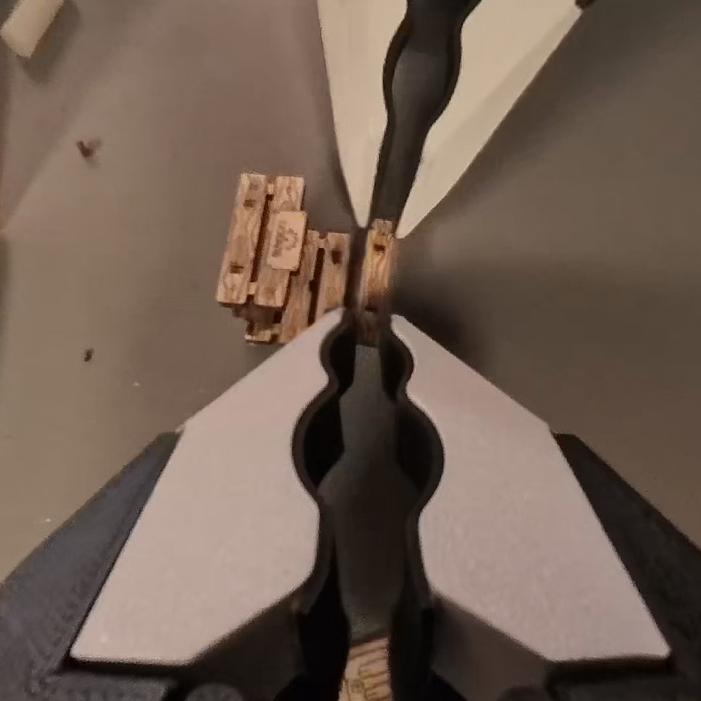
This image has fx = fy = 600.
Looking at this photo, would you say the spot at (x=23, y=413) is nearer to the camera than the spot at (x=444, y=361)?
Answer: No
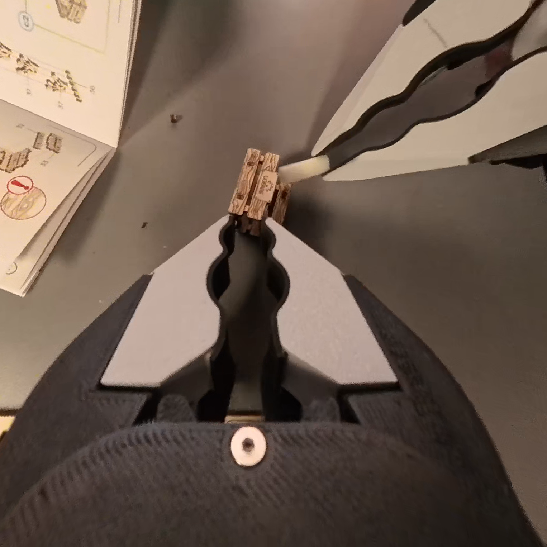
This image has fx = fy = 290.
Looking at this photo, would you say the spot at (x=467, y=56) is nearer to the camera than the spot at (x=314, y=0)?
Answer: Yes
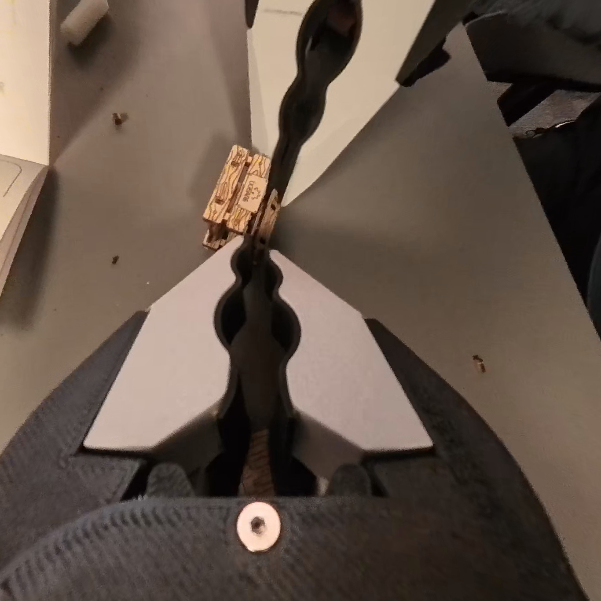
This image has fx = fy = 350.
Looking at this photo, would you say the spot at (x=97, y=41) is nearer to the camera than the spot at (x=364, y=579)?
Answer: No
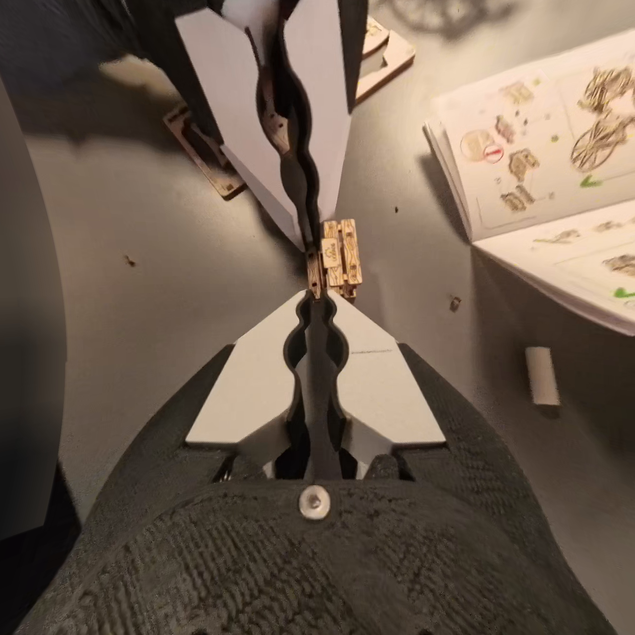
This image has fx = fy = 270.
Looking at this photo, would you say the spot at (x=501, y=50) is nearer to the camera than the spot at (x=594, y=75)?
Answer: No
